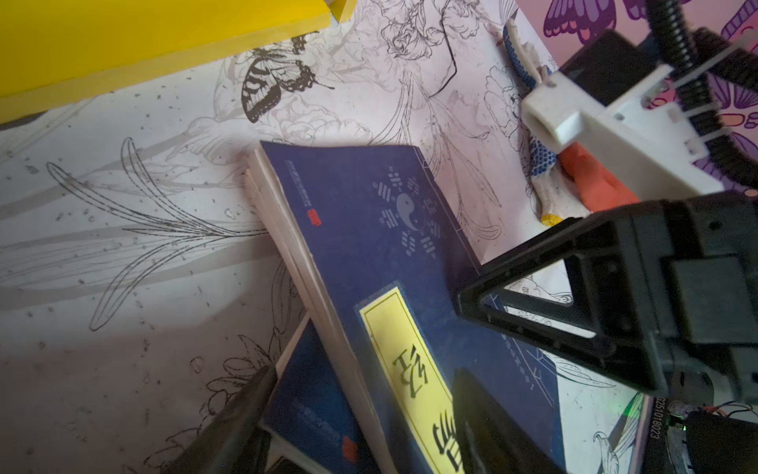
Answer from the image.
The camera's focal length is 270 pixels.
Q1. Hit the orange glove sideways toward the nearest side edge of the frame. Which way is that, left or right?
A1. right

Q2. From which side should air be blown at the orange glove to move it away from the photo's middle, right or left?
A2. left

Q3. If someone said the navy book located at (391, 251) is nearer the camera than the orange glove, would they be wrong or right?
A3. right

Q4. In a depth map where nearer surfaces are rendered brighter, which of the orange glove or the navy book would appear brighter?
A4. the navy book

